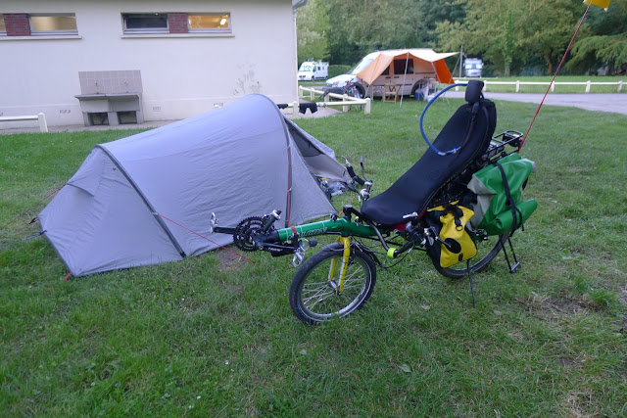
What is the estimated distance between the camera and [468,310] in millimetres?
3131

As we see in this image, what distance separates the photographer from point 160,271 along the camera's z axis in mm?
3740

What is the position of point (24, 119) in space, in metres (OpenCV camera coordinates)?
(-6.68, -2.06, 10.09)

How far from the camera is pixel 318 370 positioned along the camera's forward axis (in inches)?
103

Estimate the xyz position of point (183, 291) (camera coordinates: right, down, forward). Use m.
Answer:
(-1.03, 0.65, 3.45)

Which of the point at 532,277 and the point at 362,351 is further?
the point at 532,277

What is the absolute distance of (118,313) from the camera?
315cm

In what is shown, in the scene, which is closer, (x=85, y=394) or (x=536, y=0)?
(x=85, y=394)

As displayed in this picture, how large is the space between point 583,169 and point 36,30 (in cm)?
1252

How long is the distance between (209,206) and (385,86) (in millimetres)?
13431

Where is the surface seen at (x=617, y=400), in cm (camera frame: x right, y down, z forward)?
(163, 103, 234)

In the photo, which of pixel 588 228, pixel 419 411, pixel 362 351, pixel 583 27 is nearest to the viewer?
pixel 419 411

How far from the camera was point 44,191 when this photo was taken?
19.2 feet

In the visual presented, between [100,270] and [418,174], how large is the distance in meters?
2.75

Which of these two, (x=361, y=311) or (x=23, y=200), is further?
(x=23, y=200)

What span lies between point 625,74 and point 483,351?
115 ft

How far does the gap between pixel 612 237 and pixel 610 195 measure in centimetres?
129

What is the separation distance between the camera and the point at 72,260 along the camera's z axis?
3.74m

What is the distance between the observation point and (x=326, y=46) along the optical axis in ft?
111

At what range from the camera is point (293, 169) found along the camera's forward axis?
4613 mm

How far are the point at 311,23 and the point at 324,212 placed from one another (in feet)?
89.8

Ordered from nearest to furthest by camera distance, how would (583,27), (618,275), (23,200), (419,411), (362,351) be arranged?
(419,411) < (362,351) < (618,275) < (23,200) < (583,27)

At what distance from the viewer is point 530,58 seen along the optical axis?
120 feet
